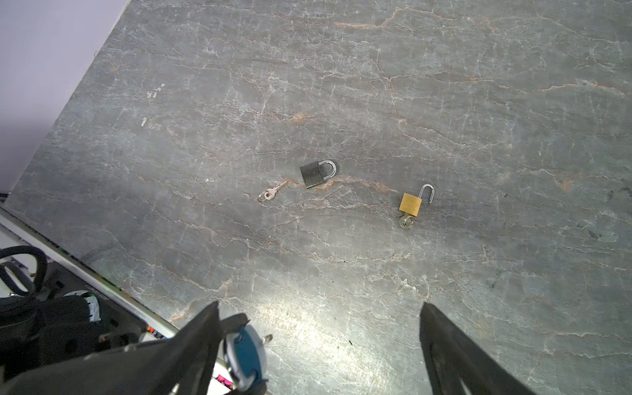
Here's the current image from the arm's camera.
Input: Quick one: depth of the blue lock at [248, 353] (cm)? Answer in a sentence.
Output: From the viewpoint of this photo, the blue lock at [248, 353] is 10.5cm away.
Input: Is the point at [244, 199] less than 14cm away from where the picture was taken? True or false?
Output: false
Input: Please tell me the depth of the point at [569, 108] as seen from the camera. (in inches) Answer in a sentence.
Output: Along the camera's viewing axis, the point at [569, 108] is 12.4in out.
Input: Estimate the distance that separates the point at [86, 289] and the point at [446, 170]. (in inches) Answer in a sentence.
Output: The estimated distance from the point at [446, 170] to the point at [86, 289] is 22.0in.
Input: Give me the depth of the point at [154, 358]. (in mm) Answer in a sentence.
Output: Measured from the camera, the point at [154, 358] is 67mm away.
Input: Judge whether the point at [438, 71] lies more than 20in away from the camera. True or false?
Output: false
